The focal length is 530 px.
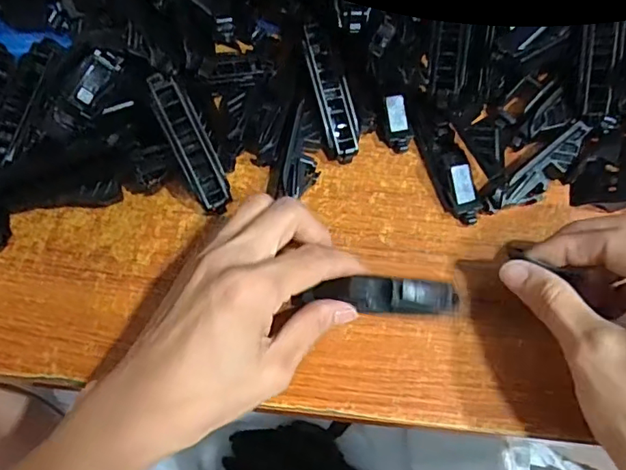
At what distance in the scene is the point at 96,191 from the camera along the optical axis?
11.23 inches

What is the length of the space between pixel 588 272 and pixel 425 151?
106 millimetres

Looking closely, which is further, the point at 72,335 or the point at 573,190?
the point at 573,190

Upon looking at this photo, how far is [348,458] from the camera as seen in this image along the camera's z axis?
68.4cm

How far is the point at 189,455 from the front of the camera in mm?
636

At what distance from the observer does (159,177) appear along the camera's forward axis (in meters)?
0.296

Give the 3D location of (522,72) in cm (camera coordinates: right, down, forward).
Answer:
(11.9, -9.2, 30.3)

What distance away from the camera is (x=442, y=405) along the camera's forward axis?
0.832ft

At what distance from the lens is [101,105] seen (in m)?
0.286

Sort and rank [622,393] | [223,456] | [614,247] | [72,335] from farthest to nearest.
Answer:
[223,456], [72,335], [614,247], [622,393]

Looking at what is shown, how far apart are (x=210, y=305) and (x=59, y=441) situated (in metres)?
0.085

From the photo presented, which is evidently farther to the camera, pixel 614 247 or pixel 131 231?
pixel 131 231

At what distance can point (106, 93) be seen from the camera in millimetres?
291

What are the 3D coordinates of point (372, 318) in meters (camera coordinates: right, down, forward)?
(0.030, 0.042, 0.271)

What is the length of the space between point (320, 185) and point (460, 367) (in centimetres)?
12.1

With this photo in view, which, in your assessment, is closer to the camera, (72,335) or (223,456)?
(72,335)

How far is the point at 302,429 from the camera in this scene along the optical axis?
2.313 ft

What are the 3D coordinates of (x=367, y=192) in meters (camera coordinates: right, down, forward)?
(0.030, -0.023, 0.298)

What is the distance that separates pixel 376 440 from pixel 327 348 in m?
0.466

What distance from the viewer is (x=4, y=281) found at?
0.277 metres

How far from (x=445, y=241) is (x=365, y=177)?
0.057 metres

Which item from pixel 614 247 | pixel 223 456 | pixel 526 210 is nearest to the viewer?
pixel 614 247
